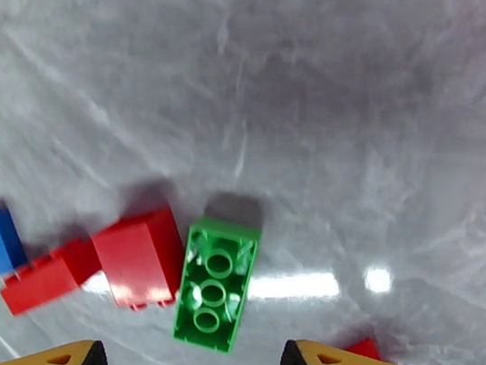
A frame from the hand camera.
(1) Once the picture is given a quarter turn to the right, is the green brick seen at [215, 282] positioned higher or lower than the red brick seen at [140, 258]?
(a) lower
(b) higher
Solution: (a)
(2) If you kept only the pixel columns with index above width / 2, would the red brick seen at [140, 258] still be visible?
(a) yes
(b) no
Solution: (b)
